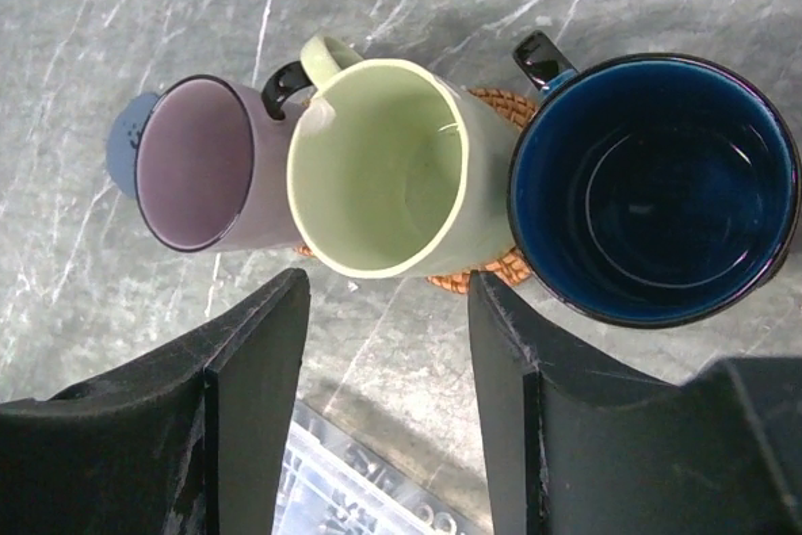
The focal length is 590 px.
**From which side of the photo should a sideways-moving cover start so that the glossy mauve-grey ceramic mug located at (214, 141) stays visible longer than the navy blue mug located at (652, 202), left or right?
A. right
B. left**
A

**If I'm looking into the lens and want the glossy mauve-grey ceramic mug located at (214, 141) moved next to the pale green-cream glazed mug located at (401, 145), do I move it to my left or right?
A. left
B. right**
A

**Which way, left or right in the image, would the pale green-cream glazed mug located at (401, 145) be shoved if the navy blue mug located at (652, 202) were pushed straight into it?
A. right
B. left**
B

